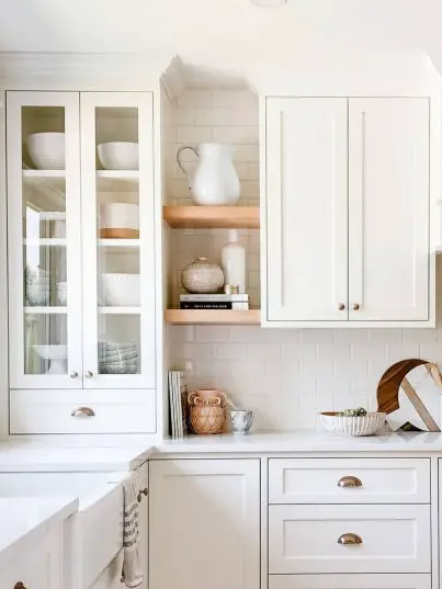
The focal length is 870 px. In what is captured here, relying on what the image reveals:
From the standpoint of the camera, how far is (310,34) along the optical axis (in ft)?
11.1

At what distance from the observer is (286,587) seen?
10.8 ft

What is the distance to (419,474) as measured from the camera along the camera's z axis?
3.30m

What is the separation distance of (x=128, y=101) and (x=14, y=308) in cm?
96

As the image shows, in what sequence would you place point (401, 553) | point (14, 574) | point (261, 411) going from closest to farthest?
point (14, 574) < point (401, 553) < point (261, 411)

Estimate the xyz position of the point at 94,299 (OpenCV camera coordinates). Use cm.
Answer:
(-51, 3, 364)

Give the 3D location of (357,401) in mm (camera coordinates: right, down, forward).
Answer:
(621, 491, 3904)

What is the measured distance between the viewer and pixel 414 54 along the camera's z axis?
352 centimetres

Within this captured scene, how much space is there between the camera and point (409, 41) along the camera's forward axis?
3389 millimetres

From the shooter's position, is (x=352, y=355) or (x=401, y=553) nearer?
(x=401, y=553)

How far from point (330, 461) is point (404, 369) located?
74cm

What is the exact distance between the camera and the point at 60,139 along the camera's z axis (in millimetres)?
3710

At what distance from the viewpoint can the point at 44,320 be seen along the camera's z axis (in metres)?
3.66

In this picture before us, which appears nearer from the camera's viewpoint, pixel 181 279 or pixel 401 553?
pixel 401 553

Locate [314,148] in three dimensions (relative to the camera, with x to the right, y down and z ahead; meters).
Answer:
(0.39, -0.60, 3.68)

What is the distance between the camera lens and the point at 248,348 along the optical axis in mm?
3969

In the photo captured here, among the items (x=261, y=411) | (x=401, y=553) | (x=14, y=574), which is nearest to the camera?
(x=14, y=574)

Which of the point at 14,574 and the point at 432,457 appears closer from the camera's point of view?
the point at 14,574

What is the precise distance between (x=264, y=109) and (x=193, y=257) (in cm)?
75

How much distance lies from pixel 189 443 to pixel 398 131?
156 centimetres

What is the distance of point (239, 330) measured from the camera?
3.98 meters

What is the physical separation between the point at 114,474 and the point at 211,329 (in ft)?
4.06

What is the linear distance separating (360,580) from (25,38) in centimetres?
247
